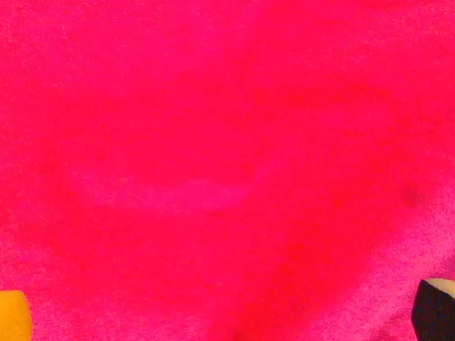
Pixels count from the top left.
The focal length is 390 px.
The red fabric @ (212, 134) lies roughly 0.151 m from the fingertips.
